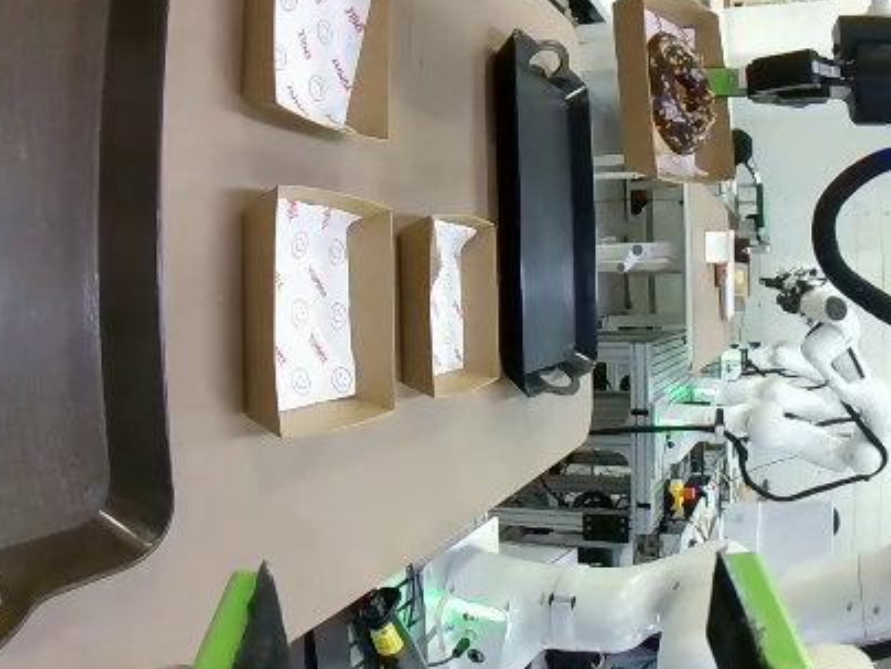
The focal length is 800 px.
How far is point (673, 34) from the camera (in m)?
0.573
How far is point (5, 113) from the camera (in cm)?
29.0
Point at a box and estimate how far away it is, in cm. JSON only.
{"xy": [369, 235], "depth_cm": 56.1}
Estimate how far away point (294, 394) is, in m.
0.494
